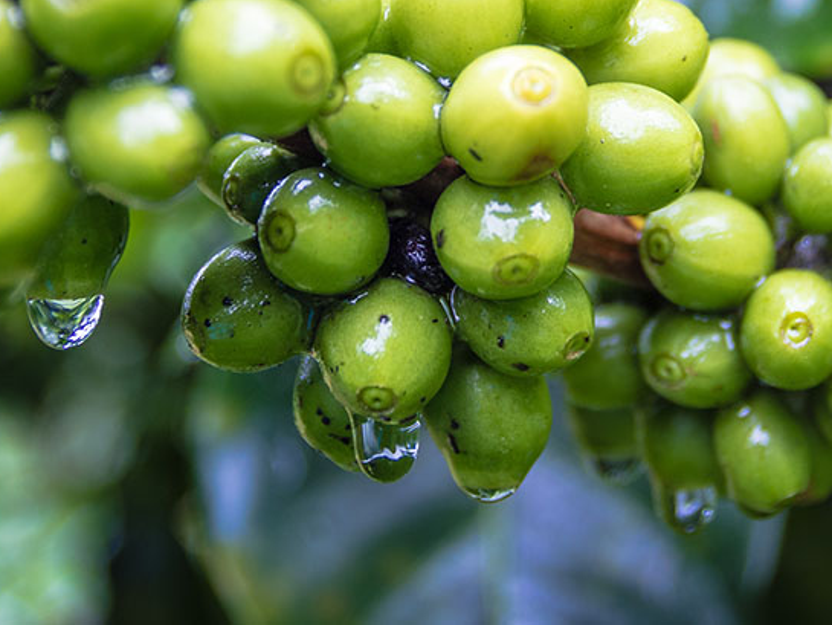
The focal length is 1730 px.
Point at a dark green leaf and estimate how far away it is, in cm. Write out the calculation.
Location: (437, 535)
Edge pixels: (199, 495), (757, 582)
Size in pixels = sqrt((757 - 199)^2 + (582 - 495)^2) = 565 px
Physical size: about 6.5 cm
Distance from the camera = focal length * physical size / size in pixels = 1730 * 6.5 / 565 = 19.9 cm
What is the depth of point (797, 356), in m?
0.13
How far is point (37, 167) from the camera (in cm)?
11.8
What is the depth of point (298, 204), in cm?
12.4
